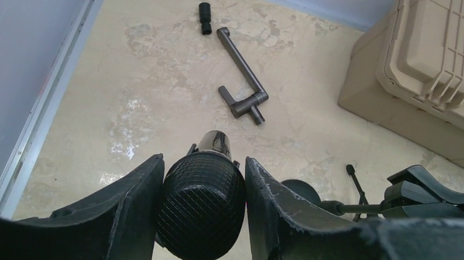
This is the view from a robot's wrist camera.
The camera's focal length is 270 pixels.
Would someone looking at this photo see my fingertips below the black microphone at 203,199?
No.

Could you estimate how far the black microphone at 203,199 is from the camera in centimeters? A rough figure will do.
12 centimetres.

